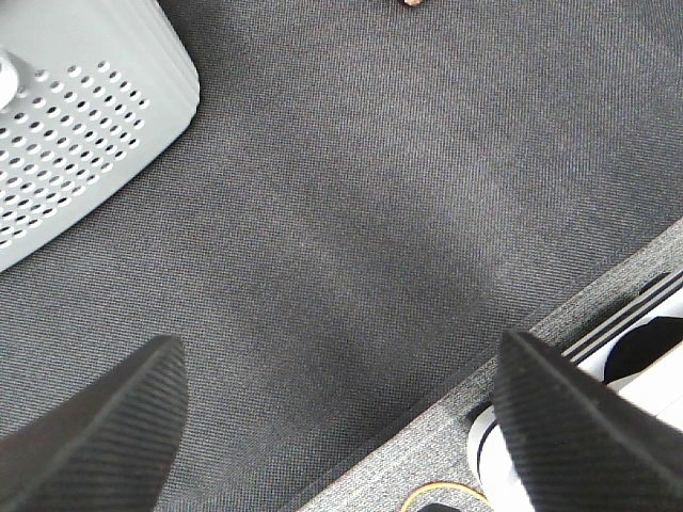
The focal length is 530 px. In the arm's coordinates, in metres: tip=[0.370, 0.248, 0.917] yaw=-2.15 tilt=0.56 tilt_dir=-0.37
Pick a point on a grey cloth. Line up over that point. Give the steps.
Grey cloth: pixel (395, 181)
Going straight down, the gripper lands at: (373, 345)
Offset right in the image ≈ 0.013 m
Offset up in the image ≈ 0.098 m
Image right, in the arm's axes = (cos(yaw), sin(yaw)) = (cos(-2.15), sin(-2.15)) = (-0.547, -0.837)
Image up, in the arm's axes = (-sin(yaw), cos(yaw)) = (0.837, -0.547)
Move = offset right × image right + offset up × image up = 0.013 × (-0.547, -0.837) + 0.098 × (0.837, -0.547) = (0.075, -0.064) m
New position = tip + move = (0.370, 0.248) + (0.075, -0.064) = (0.445, 0.184) m
Distance to move = √(0.075² + (-0.064)²) = 0.099 m
Lined up already (within 0.02 m)? 0.099 ≥ 0.02, so no
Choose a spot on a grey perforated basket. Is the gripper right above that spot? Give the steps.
Grey perforated basket: pixel (98, 74)
Going straight down, the gripper lands at: (373, 345)
Offset right in the image ≈ -0.123 m
Offset up in the image ≈ 0.125 m
Image right, in the arm's axes = (cos(yaw), sin(yaw)) = (cos(-2.15), sin(-2.15)) = (-0.547, -0.837)
Image up, in the arm's axes = (-sin(yaw), cos(yaw)) = (0.837, -0.547)
Move = offset right × image right + offset up × image up = -0.123 × (-0.547, -0.837) + 0.125 × (0.837, -0.547) = (0.172, 0.035) m
New position = tip + move = (0.370, 0.248) + (0.172, 0.035) = (0.542, 0.283) m
Distance to move = √(0.172² + 0.035²) = 0.176 m
Lined up (within 0.02 m)? 0.176 ≥ 0.02, so no
